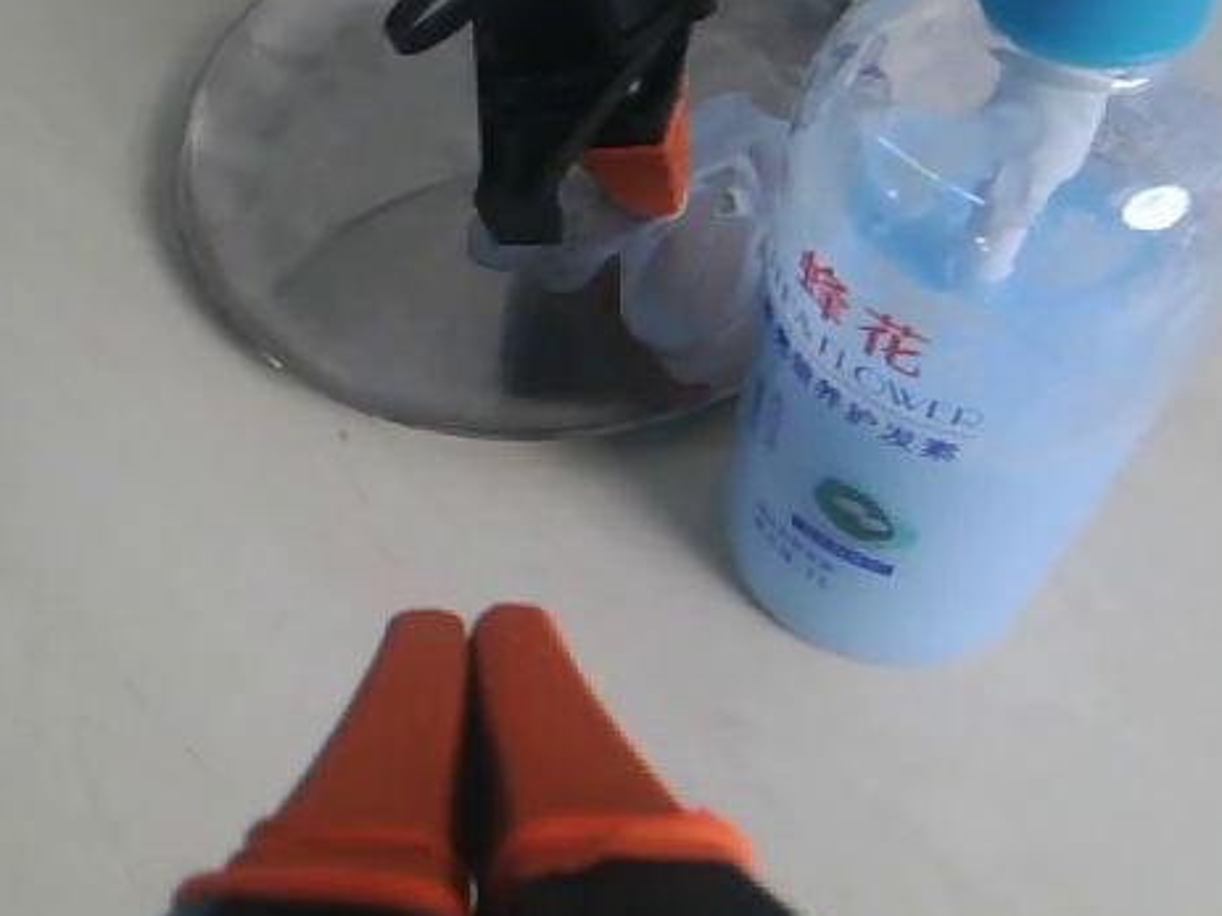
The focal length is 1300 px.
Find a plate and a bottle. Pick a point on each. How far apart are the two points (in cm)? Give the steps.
Plate: pixel (325, 212), depth: about 46.7 cm
Bottle: pixel (972, 370), depth: about 24.2 cm
Offset in the image plane: about 15.1 cm
Depth offset = 46.7 - 24.2 = 22.5 cm
Straight-line distance = sqrt(offset in the image plane^2 + depth offset^2) = sqrt(15.1^2 + 22.5^2) = 27.1 cm
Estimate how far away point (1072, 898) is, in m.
0.322
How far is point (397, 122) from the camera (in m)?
0.489
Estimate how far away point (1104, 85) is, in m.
0.217
